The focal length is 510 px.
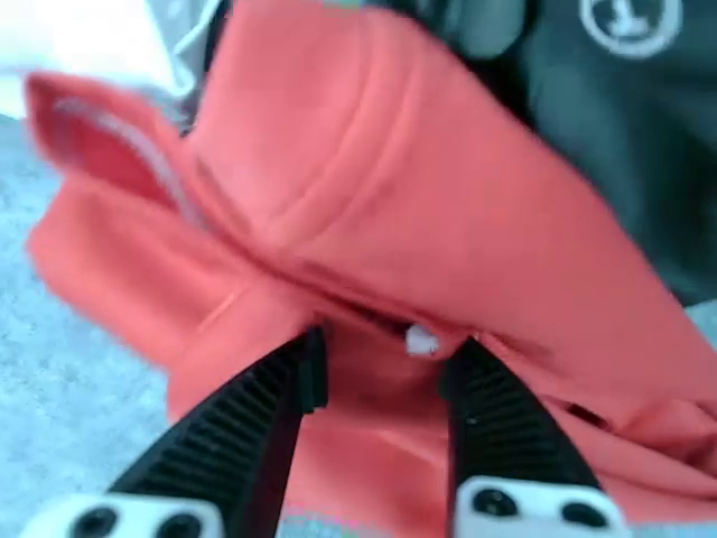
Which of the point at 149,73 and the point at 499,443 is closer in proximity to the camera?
the point at 499,443

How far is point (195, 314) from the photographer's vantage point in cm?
15.3

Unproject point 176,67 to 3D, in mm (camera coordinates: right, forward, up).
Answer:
(-43, 131, 50)

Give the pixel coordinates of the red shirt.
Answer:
(449, 213)

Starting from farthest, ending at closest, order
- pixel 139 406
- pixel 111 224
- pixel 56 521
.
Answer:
pixel 139 406 → pixel 111 224 → pixel 56 521

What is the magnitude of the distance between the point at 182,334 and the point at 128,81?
0.235ft

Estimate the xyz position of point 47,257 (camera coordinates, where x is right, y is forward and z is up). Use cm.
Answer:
(-8.3, 14.3, 0.1)

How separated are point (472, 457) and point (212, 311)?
0.092m

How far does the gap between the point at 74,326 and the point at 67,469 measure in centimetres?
7.1

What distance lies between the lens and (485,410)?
9.8cm

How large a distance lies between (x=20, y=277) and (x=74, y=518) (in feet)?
0.404

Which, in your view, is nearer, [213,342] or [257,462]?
[257,462]

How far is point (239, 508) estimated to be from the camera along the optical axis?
78mm

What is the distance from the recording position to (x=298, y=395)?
0.117 m

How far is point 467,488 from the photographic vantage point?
0.077 m

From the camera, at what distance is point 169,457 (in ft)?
0.285

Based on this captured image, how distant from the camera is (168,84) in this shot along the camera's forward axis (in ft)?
0.437

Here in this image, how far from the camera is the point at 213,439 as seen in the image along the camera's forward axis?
9.2cm
